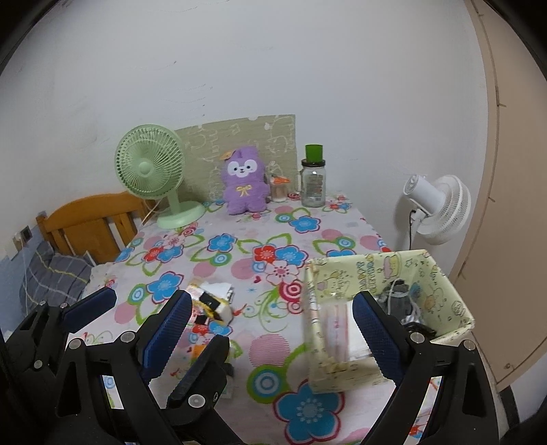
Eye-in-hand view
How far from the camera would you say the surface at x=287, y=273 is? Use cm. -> 39.7cm.
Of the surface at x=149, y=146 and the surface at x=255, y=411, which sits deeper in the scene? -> The surface at x=149, y=146.
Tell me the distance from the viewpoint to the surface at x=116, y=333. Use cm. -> 27.5cm.
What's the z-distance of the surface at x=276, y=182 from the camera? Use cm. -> 63.1cm.
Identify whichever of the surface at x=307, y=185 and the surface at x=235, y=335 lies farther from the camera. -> The surface at x=307, y=185.
